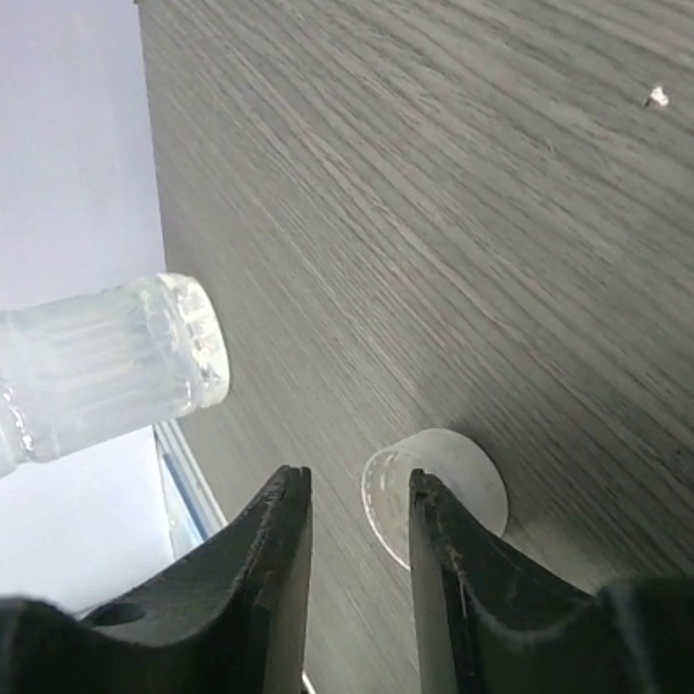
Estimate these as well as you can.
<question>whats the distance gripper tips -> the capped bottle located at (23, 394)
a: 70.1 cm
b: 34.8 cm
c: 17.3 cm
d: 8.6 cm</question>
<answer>c: 17.3 cm</answer>
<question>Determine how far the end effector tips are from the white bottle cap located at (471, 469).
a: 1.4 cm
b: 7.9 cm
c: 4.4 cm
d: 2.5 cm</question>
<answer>d: 2.5 cm</answer>
